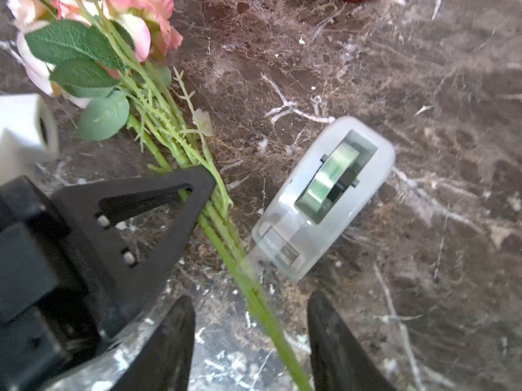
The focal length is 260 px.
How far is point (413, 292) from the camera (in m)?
0.192
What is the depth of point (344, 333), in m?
0.073
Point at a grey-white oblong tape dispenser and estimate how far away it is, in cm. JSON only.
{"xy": [341, 171], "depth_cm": 16.7}
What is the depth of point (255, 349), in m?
0.193
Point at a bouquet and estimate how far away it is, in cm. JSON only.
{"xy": [88, 3], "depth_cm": 16.3}
